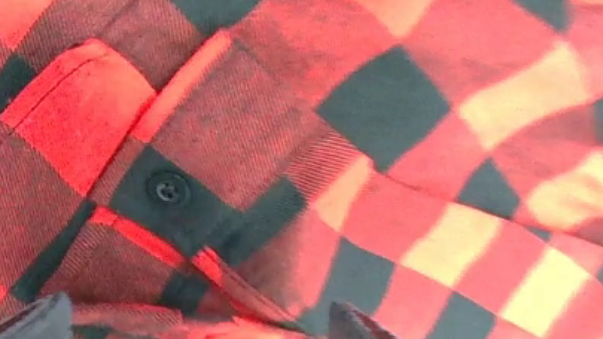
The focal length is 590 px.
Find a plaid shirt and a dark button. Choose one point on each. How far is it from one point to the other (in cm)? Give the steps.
Plaid shirt: pixel (213, 110), depth ≈ 17.3 cm
Dark button: pixel (167, 186), depth ≈ 17.8 cm
Offset across the image ≈ 2.6 cm
Depth offset = 17.8 − 17.3 = 0.5 cm
Distance = √(offset across the image² + depth offset²) = √(2.6² + 0.5²) = 2.6 cm
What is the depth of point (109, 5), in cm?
15.6
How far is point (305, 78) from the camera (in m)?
0.185
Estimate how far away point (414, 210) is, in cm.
22.3
